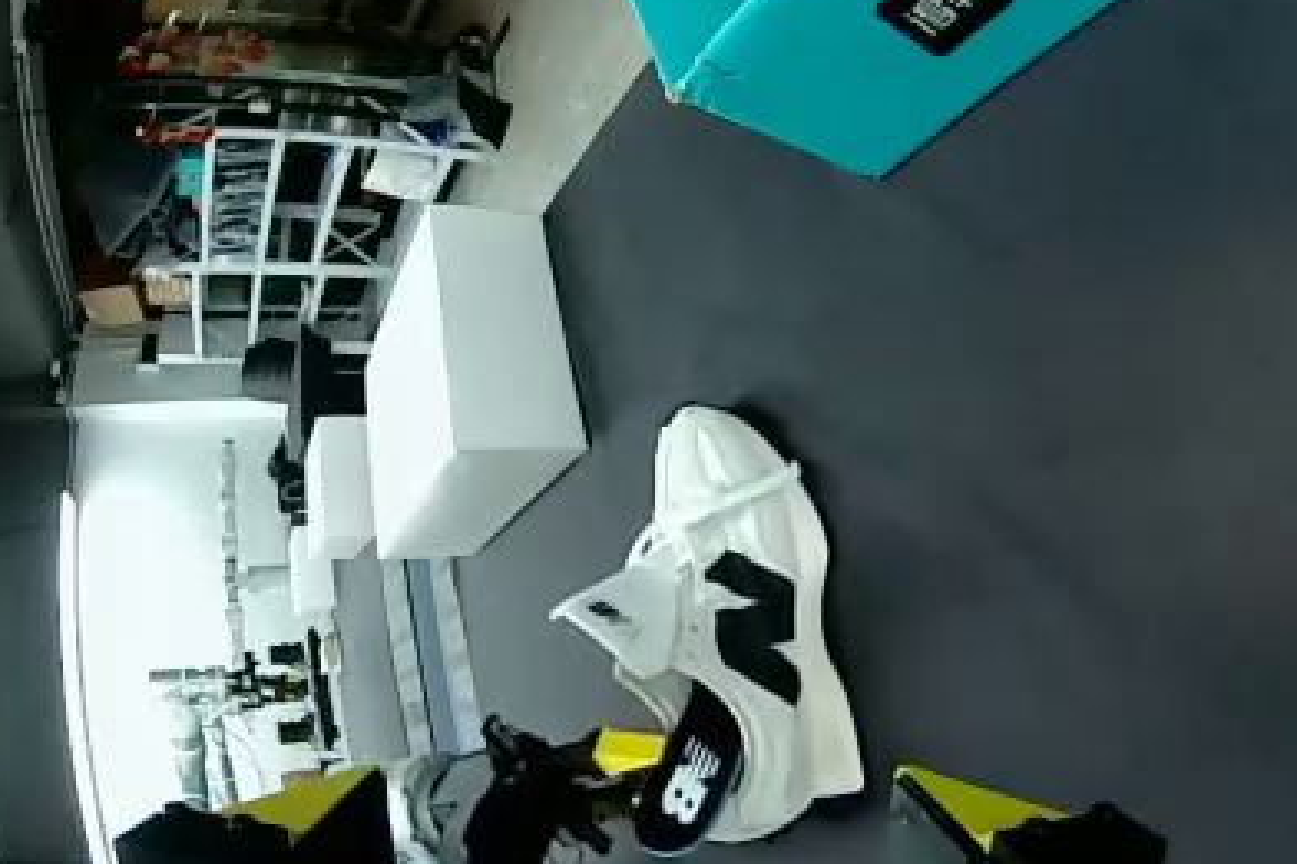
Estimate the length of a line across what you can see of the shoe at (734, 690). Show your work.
Actual size ≈ 23.1 cm
Edges: (655, 486), (786, 823)
Size in pixels = sqrt((786 - 655)^2 + (823 - 486)^2) = 362 px
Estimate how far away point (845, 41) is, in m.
0.256
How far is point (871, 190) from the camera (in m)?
0.375
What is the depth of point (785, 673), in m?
0.403
